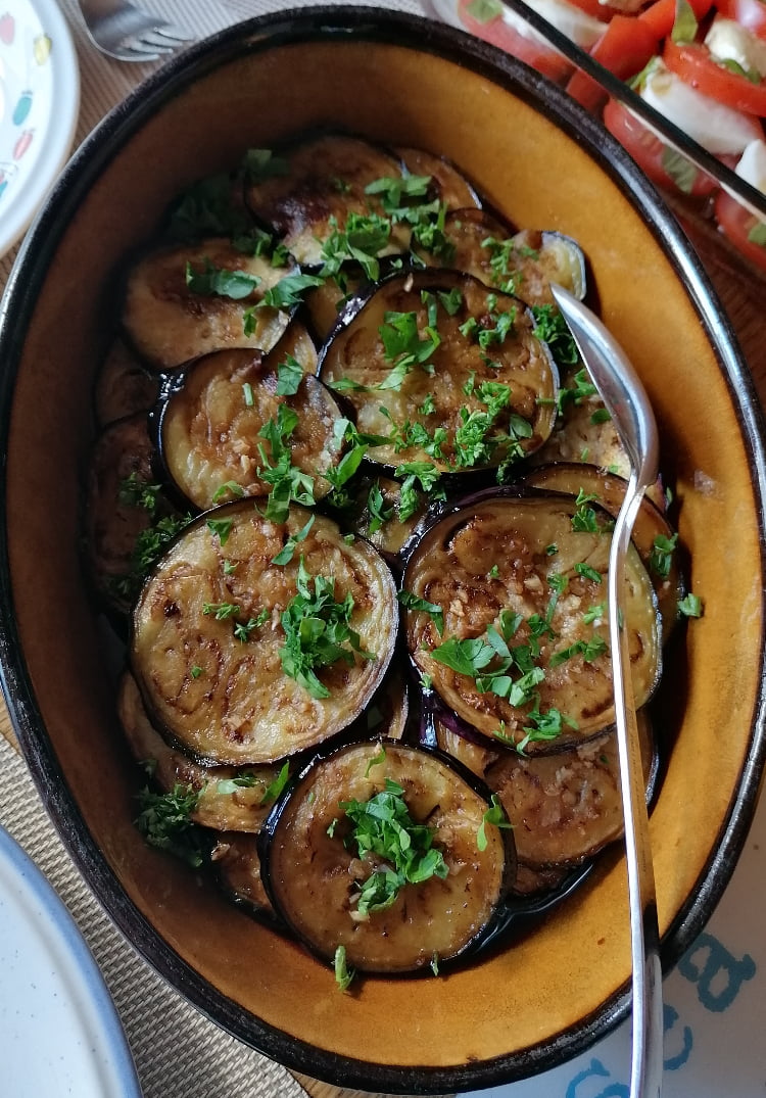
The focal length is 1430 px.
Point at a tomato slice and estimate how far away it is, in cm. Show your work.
Position in the image: (656, 154)
Edges: (604, 110), (704, 194)
Size in pixels = √((704 − 604)² + (194 − 110)²) = 131 px
True size ≈ 4.0 cm
Depth = focal length × true size / size in pixels = 1430 × 4.0 / 131 = 43.7 cm
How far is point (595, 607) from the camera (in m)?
0.385
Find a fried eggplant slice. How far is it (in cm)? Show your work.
Position in the image: (261, 634)
Edges: (151, 716), (373, 550)
Size in pixels = √((373 − 151)² + (716 − 550)²) = 277 px
True size ≈ 7.3 cm
Depth = focal length × true size / size in pixels = 1430 × 7.3 / 277 = 37.7 cm
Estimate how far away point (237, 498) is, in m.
0.382
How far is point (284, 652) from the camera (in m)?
0.373
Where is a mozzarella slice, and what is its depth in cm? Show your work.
Position in the image: (699, 113)
Edges: (645, 81), (748, 144)
Size in pixels = √((748 − 645)² + (144 − 81)²) = 121 px
True size ≈ 3.6 cm
Depth = focal length × true size / size in pixels = 1430 × 3.6 / 121 = 42.5 cm
